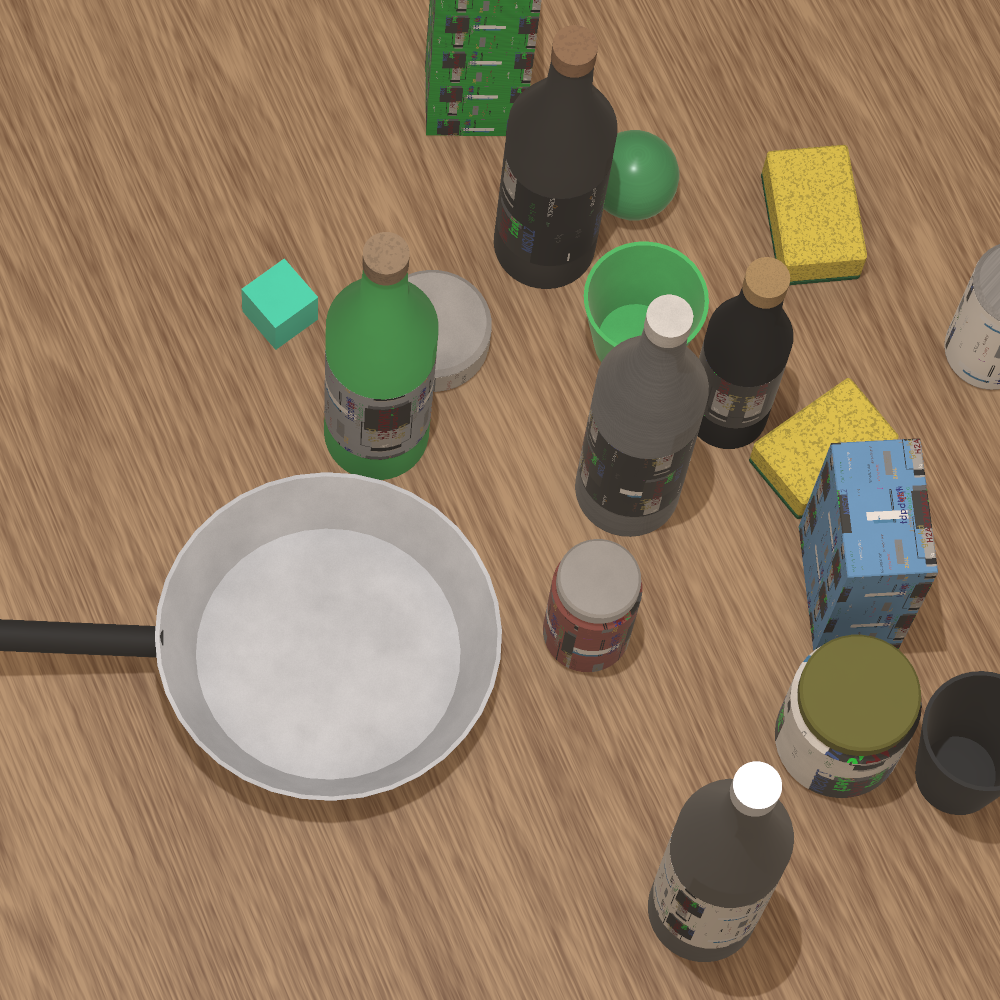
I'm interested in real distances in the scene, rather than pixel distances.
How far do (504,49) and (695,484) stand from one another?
341mm

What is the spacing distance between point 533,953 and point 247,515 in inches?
14.46

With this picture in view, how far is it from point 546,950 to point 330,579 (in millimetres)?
306

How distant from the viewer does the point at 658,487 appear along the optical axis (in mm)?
2334

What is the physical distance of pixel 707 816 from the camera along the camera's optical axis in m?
2.114

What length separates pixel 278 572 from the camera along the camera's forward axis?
238.9 centimetres

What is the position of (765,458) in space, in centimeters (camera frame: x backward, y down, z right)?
(-241.2, -3.0, 19.0)

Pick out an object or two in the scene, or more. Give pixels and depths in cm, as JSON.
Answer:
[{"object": "bottle", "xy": [721, 865], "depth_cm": 211.8}, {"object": "pan", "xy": [315, 636], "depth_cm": 237.4}]

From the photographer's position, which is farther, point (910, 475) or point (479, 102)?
point (479, 102)

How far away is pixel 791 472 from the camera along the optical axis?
7.899 ft

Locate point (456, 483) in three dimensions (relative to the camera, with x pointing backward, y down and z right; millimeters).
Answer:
(-2426, -12, -31)

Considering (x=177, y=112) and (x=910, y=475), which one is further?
(x=177, y=112)

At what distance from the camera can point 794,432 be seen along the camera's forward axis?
2419mm

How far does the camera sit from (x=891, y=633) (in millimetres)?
2363

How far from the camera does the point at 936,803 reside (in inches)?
92.29

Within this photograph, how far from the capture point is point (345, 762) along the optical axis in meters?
2.342

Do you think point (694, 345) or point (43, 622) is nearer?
point (43, 622)

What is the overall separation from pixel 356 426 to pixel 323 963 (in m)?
0.370
